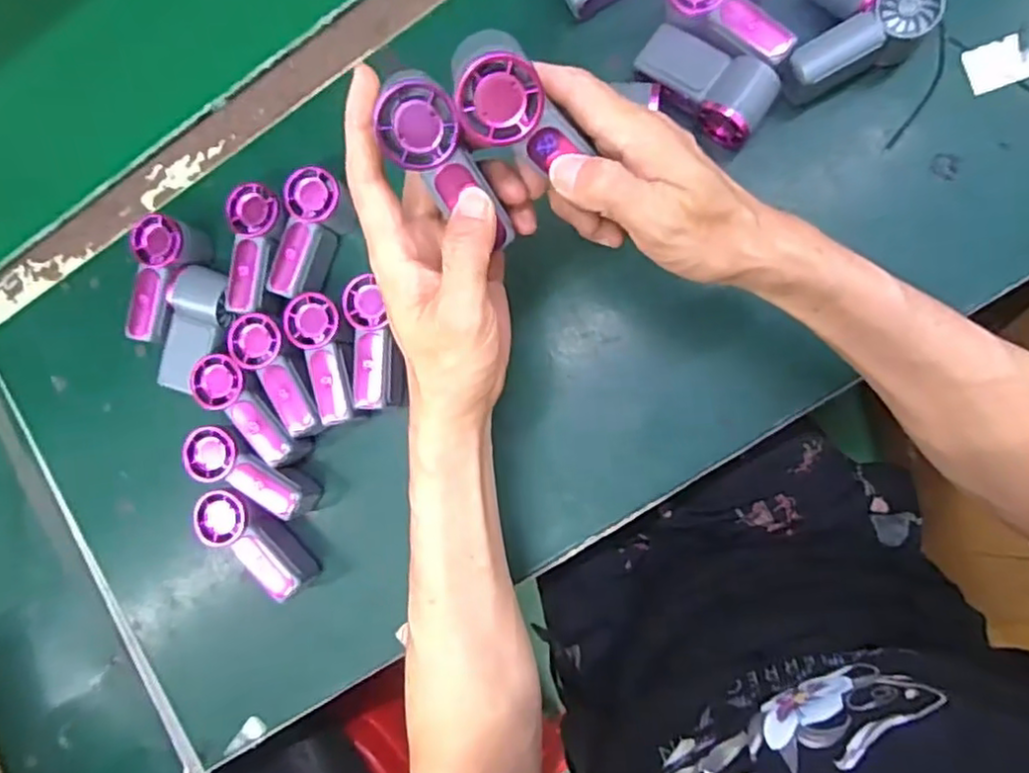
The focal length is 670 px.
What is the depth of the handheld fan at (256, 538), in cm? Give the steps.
Edge pixels: (200, 496), (306, 582)
Real size ≈ 9.9 cm
Size in pixels = √((306 − 200)² + (582 − 496)²) = 136 px
Distance = focal length × real size / size in pixels = 670 × 9.9 / 136 = 48.8 cm
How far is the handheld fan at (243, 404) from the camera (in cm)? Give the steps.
Edge pixels: (197, 361), (290, 463)
Real size ≈ 10.0 cm
Size in pixels = √((290 − 197)² + (463 − 361)²) = 138 px
Distance = focal length × real size / size in pixels = 670 × 10.0 / 138 = 48.6 cm
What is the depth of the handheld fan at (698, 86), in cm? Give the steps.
Edge pixels: (650, 37), (761, 121)
Real size ≈ 9.5 cm
Size in pixels = √((761 − 650)² + (121 − 37)²) = 139 px
Distance = focal length × real size / size in pixels = 670 × 9.5 / 139 = 45.8 cm
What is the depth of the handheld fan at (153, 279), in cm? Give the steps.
Edge pixels: (195, 229), (126, 337)
Real size ≈ 9.7 cm
Size in pixels = √((195 − 126)² + (337 − 229)²) = 128 px
Distance = focal length × real size / size in pixels = 670 × 9.7 / 128 = 50.8 cm
